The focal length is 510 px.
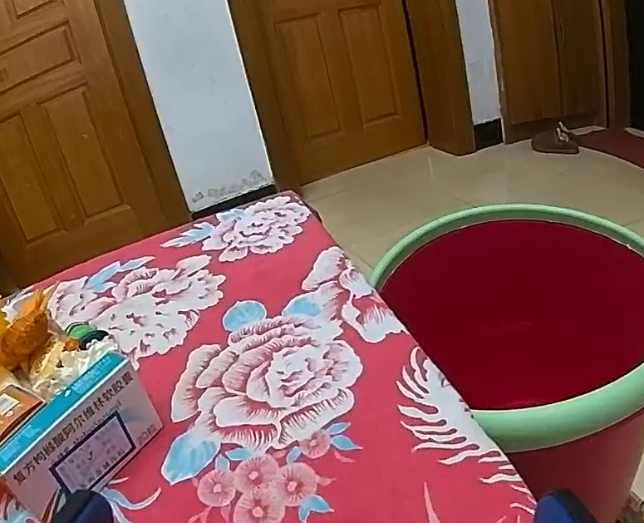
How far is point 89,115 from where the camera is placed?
1.866 metres

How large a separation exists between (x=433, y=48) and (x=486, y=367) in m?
2.095

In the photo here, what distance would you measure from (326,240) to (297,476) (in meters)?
0.246

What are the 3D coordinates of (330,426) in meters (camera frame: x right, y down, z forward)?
(0.004, 0.080, 0.240)

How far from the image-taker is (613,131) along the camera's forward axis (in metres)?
2.399

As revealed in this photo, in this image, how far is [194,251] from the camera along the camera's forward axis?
481 millimetres

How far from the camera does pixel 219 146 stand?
1913 mm

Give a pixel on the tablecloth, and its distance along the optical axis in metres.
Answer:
(287, 436), 0.238 metres

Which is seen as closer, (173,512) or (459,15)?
(173,512)

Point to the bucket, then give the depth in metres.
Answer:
(536, 328), 0.454 metres

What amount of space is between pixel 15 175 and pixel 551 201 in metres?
2.141

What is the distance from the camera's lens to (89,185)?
1983 mm

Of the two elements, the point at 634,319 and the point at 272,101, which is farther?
the point at 272,101

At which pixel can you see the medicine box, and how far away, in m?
[79,436], 0.216 m

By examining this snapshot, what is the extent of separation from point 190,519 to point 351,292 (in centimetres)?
18.9

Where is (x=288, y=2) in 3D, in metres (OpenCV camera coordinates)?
(-0.140, -1.133, 2.006)

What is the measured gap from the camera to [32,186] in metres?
1.927

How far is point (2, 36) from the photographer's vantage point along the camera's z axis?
5.377 feet

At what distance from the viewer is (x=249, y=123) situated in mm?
1927

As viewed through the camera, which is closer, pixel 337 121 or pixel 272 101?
pixel 272 101
